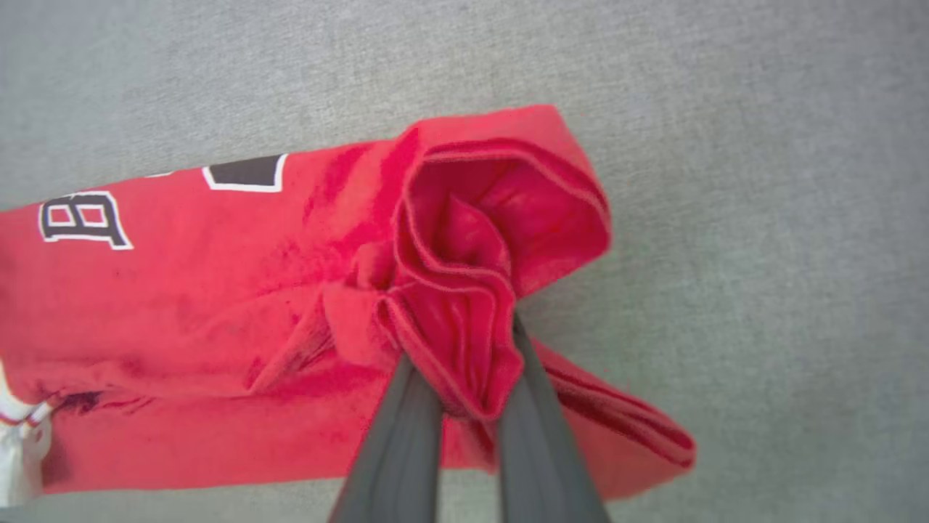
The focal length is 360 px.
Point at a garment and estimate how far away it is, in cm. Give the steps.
Pixel: (218, 290)
Edges: (288, 154), (326, 477)
Apparent size = sqrt((326 - 288)^2 + (477 - 154)^2) = 325 px
True size ≈ 13.6 cm
Distance from the camera = focal length * true size / apparent size = 360 * 13.6 / 325 = 15.1 cm
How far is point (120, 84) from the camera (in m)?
0.18
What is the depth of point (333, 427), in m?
0.15
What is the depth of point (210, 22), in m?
0.17
